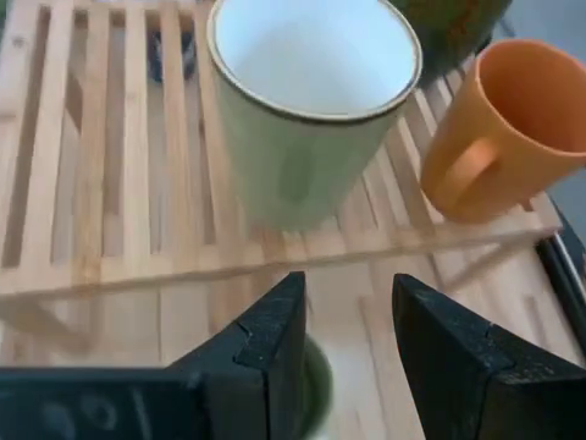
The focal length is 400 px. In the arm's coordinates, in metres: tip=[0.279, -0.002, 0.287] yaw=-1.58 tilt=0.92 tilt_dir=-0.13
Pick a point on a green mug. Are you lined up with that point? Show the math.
Green mug: pixel (453, 23)
Going straight down, the gripper lands at: (294, 383)
Gap right in the image ≈ 0.100 m
Gap up in the image ≈ 0.232 m
Image right, in the arm's axes = (cos(yaw), sin(yaw)) = (cos(-1.58), sin(-1.58)) = (-0.009, -1.000)
Image up, in the arm's axes = (-sin(yaw), cos(yaw)) = (1.000, -0.009)
Move = gap right × image right + gap up × image up = 0.100 × (-0.009, -1.000) + 0.232 × (1.000, -0.009) = (0.231, -0.102) m
Target = tip + move = (0.279, -0.002) + (0.231, -0.102) = (0.510, -0.104) m
Length of the move = √(0.231² + (-0.102)²) = 0.253 m
Lined up (within 0.02 m)? 0.253 ≥ 0.02, so no
